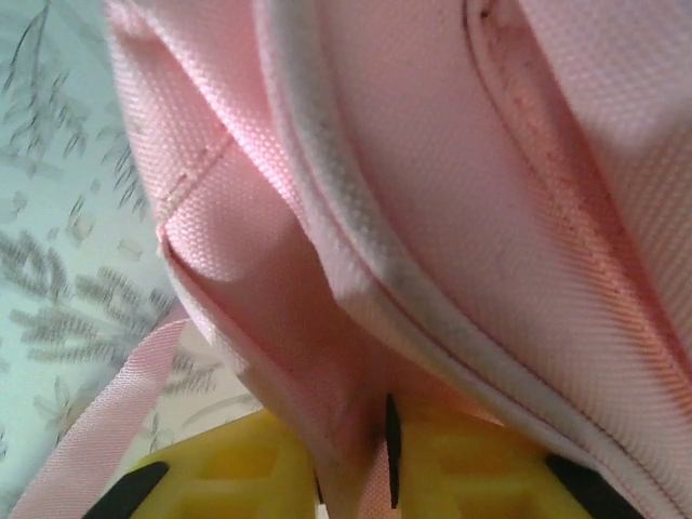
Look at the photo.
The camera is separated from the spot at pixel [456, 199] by 6.1 cm.
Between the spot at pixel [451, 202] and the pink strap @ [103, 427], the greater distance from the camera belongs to the pink strap @ [103, 427].
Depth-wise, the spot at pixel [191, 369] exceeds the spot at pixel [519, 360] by 9.7 cm.
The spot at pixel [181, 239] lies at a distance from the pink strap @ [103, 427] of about 12.2 cm.
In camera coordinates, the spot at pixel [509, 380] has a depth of 6.1 cm.
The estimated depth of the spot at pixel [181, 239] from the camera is 6.5 cm.
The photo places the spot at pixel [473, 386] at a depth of 6.2 cm.
